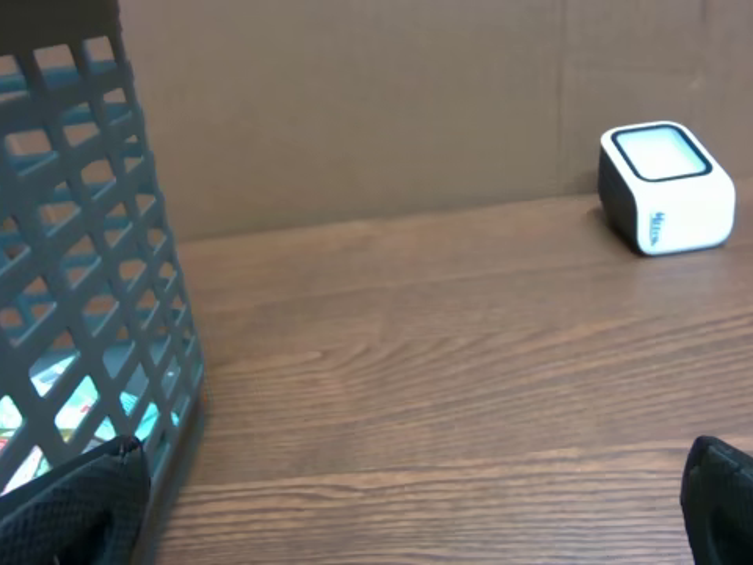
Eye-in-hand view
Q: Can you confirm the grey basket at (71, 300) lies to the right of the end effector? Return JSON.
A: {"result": false}
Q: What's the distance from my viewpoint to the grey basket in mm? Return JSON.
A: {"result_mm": 200}
